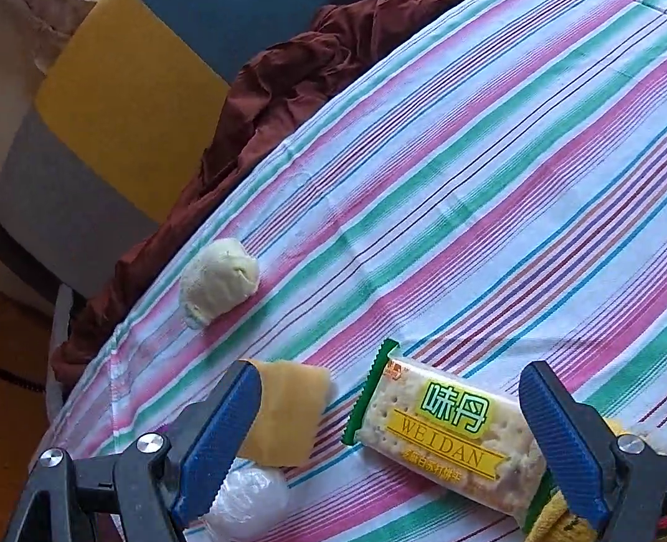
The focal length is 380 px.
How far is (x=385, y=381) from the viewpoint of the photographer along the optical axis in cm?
18.6

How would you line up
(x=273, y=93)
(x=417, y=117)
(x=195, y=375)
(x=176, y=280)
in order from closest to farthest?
(x=417, y=117), (x=195, y=375), (x=176, y=280), (x=273, y=93)

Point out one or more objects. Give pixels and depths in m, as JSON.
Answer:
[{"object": "crumpled white plastic wad", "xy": [248, 508], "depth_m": 0.186}, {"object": "WEIDAN cracker packet", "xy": [448, 437], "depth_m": 0.152}, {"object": "yellow sponge block", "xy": [289, 412], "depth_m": 0.201}, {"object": "striped bedspread", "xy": [585, 147], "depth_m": 0.182}, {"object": "yellow knitted pouch", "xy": [560, 539], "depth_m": 0.094}, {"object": "cream rolled sock", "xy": [220, 281], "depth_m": 0.283}]

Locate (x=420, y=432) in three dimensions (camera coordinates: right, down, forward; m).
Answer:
(0.038, 0.075, 0.161)

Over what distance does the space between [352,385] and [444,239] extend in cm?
10.2

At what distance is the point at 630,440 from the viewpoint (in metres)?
0.062

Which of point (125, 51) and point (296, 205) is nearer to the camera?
point (296, 205)

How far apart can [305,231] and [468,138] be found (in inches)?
5.52

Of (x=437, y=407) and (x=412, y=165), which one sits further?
(x=412, y=165)

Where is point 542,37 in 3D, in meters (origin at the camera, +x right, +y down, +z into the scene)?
(0.162, -0.190, 0.233)

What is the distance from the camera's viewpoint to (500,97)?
9.30 inches

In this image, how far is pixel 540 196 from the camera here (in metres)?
0.190

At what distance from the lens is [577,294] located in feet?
0.518

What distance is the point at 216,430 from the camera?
89mm

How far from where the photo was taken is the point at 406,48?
33.0 centimetres

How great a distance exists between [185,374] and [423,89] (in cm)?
32.1

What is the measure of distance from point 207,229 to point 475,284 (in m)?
0.299

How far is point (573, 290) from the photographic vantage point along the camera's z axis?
16.0cm
